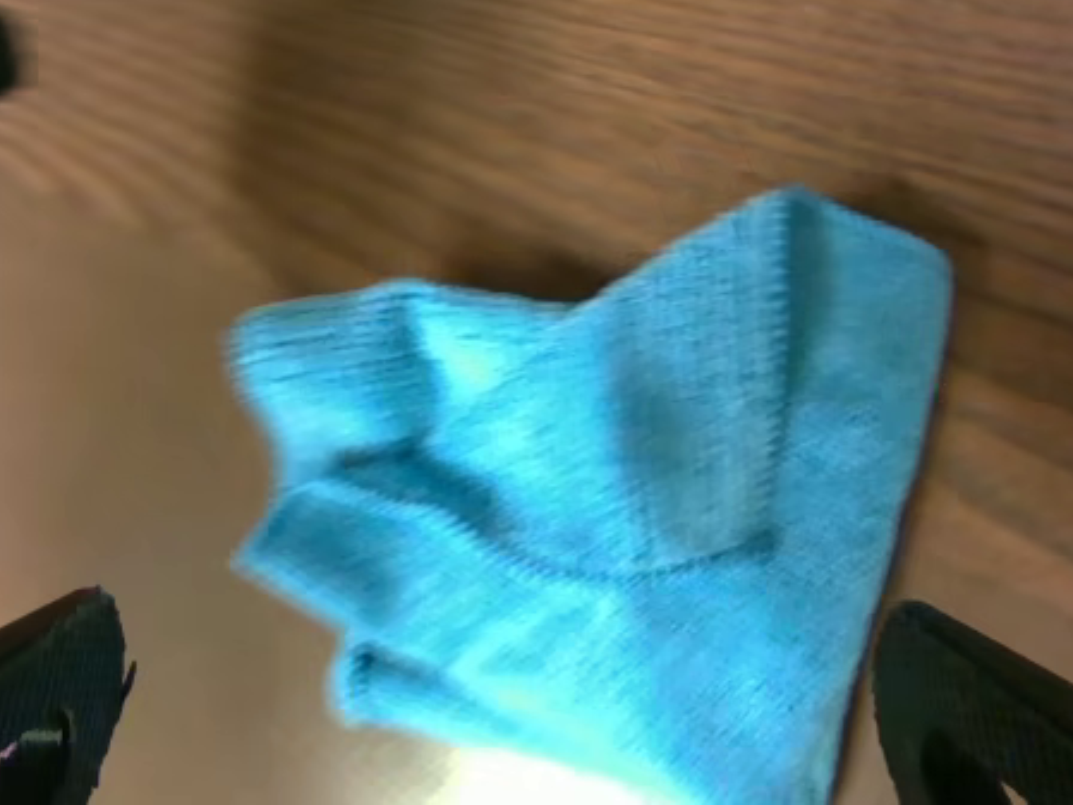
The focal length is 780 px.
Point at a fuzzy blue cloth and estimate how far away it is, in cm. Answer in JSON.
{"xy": [580, 528], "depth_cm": 17.8}
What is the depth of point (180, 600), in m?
0.275
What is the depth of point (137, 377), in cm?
29.9
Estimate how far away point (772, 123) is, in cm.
21.3
